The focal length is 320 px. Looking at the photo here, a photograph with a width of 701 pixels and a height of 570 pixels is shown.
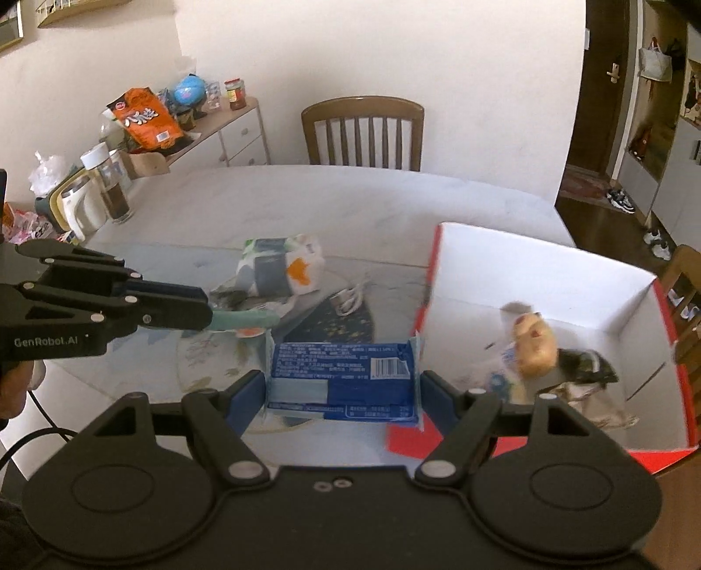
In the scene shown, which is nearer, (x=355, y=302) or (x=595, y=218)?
(x=355, y=302)

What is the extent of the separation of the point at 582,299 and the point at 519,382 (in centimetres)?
15.7

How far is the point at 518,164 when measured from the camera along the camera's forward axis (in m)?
1.10

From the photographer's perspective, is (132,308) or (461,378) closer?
(132,308)

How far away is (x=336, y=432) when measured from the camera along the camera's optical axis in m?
0.29

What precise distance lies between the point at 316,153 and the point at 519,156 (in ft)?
2.66

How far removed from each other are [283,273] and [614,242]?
7.424 ft

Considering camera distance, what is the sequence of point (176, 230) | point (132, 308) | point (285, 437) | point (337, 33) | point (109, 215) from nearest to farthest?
1. point (132, 308)
2. point (285, 437)
3. point (176, 230)
4. point (109, 215)
5. point (337, 33)

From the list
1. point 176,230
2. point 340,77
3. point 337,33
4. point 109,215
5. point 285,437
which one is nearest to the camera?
point 285,437

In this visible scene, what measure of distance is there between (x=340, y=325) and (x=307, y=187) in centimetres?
35.6

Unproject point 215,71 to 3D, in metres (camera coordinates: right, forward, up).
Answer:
(-0.555, 1.081, 0.990)

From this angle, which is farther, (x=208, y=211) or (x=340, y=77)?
(x=340, y=77)

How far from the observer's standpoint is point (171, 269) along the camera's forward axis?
1.595ft

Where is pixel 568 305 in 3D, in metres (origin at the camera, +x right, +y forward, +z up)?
(0.275, 0.329, -0.007)

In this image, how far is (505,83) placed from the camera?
2.893 ft

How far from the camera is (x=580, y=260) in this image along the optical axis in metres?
0.29

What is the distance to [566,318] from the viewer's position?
0.34m

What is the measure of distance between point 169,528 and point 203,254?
522mm

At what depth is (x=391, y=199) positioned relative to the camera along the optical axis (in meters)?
0.56

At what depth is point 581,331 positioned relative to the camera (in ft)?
1.10

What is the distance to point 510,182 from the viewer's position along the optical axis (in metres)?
1.17

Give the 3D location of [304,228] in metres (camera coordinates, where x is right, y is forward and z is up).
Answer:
(-0.064, 0.527, 0.117)

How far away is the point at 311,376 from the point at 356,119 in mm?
1217
